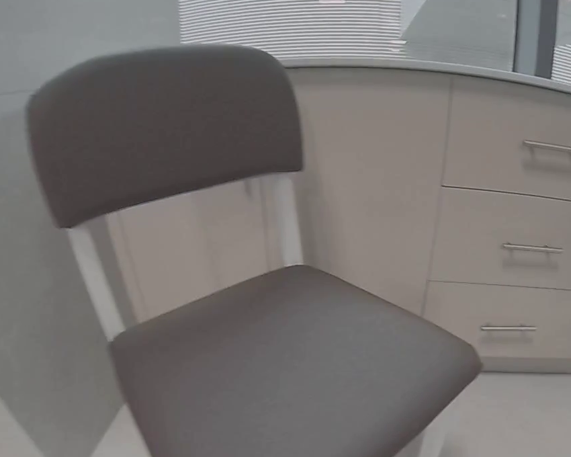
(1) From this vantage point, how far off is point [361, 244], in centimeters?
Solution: 76.4 centimeters
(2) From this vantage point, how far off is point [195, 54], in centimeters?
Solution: 46.6 centimeters
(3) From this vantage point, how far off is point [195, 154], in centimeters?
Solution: 48.4 centimeters
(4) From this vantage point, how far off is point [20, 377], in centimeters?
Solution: 54.4 centimeters
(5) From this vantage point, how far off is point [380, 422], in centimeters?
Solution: 28.1 centimeters
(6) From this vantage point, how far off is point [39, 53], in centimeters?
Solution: 61.1 centimeters
